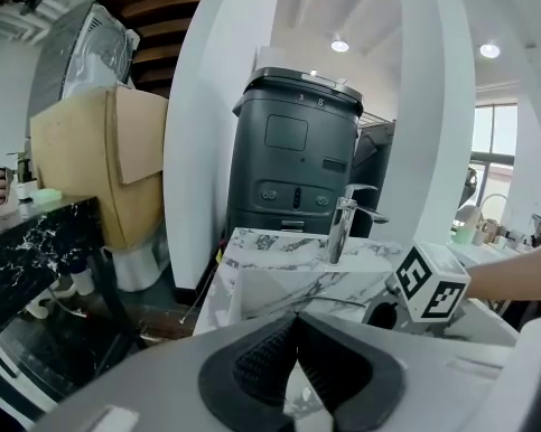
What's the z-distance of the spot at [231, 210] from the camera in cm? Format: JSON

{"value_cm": 74.3}

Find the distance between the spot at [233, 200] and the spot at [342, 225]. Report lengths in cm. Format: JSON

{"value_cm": 51.3}

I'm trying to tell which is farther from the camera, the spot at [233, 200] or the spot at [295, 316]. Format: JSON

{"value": "spot at [233, 200]"}

